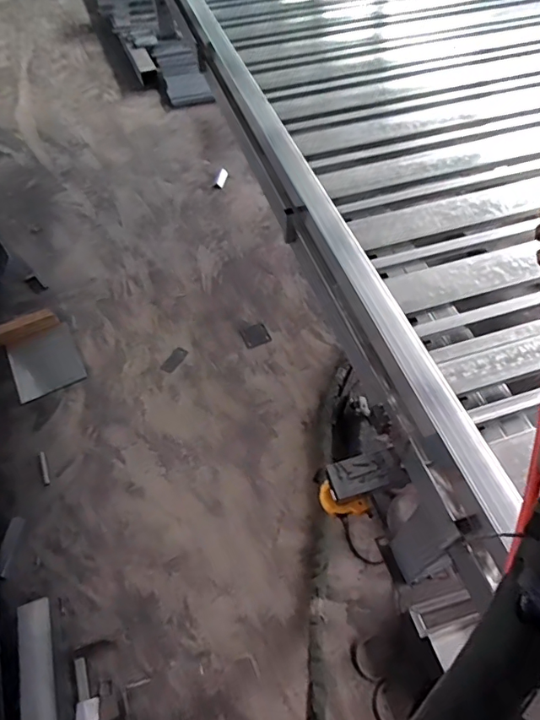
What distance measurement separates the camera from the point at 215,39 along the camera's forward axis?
139.9cm

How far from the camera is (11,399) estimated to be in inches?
67.39

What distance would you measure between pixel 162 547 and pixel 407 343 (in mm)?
1027

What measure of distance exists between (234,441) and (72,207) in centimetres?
161.2

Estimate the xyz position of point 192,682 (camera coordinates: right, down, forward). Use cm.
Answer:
(-19.6, 81.7, 121.2)

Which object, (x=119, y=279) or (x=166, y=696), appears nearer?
(x=166, y=696)

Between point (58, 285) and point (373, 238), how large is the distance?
5.352 ft

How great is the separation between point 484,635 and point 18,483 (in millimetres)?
1571

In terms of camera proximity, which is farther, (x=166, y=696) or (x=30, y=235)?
(x=30, y=235)

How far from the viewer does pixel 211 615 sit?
1.299m

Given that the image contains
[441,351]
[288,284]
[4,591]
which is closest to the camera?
[441,351]

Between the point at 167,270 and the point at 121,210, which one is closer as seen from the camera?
the point at 167,270

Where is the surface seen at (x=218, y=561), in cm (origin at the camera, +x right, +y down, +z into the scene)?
(-14.6, 57.8, 137.0)

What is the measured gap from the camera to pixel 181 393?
5.665 ft

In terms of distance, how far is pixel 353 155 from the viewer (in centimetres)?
107.9

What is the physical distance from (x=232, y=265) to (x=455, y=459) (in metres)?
1.711

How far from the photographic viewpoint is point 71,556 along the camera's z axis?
1.391 m

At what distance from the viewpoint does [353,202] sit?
43.27 inches

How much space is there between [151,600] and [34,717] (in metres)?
0.348

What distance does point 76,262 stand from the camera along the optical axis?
217.8cm

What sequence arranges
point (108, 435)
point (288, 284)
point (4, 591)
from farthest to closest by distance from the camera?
point (288, 284), point (108, 435), point (4, 591)

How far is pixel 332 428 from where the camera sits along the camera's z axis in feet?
5.233

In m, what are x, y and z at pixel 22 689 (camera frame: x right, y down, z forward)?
(-0.604, 0.803, 1.168)
